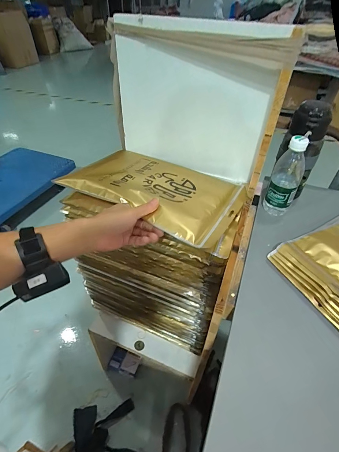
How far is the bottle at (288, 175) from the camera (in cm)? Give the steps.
Endpoints: (303, 135), (270, 214)
Real span ≈ 18.7 cm
Span in the image = √((303 - 270)² + (214 - 135)²) = 86 px
Focal length ≈ 260 px
Distance = focal length × real span / span in the image = 260 × 18.7 / 86 = 56.5 cm
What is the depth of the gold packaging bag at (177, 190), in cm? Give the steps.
Endpoints: (56, 179), (224, 235)
Real span ≈ 38.4 cm
Span in the image = √((224 - 56)² + (235 - 179)²) = 177 px
Distance = focal length × real span / span in the image = 260 × 38.4 / 177 = 56.4 cm
